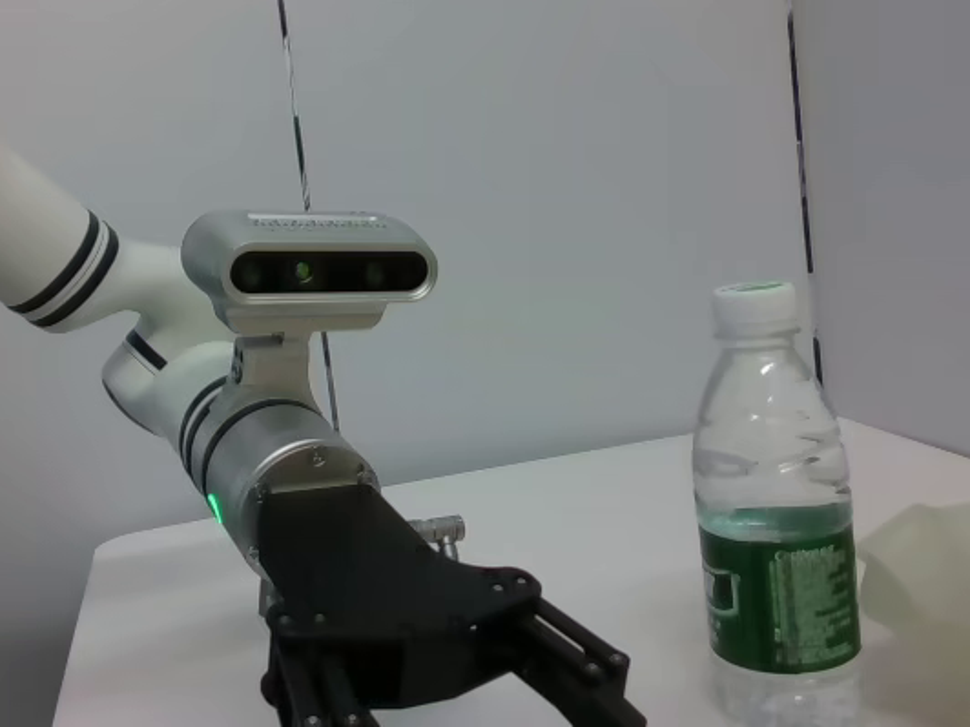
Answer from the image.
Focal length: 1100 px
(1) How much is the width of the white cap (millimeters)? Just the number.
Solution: 21
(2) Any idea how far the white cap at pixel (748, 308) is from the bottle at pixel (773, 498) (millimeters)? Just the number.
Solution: 73
